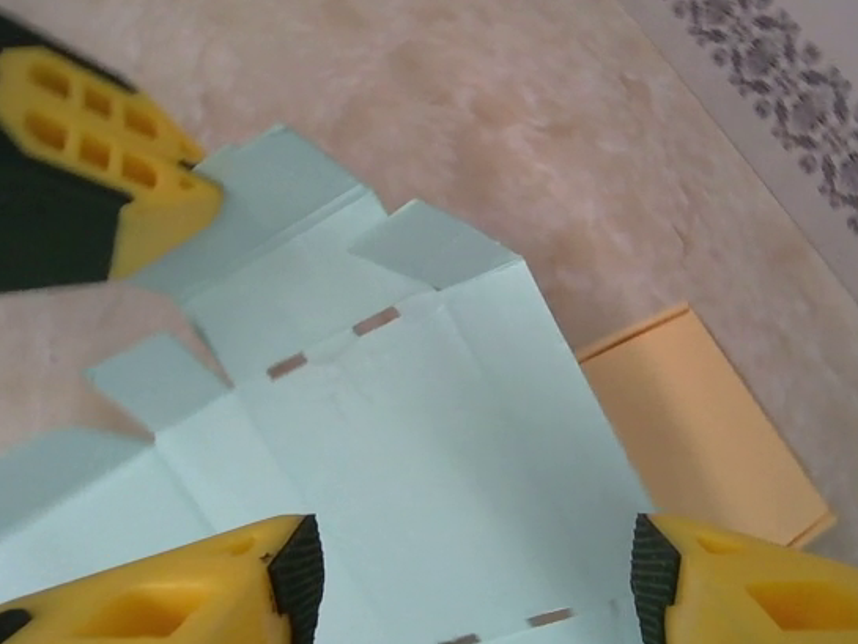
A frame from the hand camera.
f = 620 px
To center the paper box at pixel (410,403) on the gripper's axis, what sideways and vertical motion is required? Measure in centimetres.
The in-plane displacement from the gripper axis to the paper box at pixel (410,403) amounts to 2.5 cm left and 6.3 cm down.
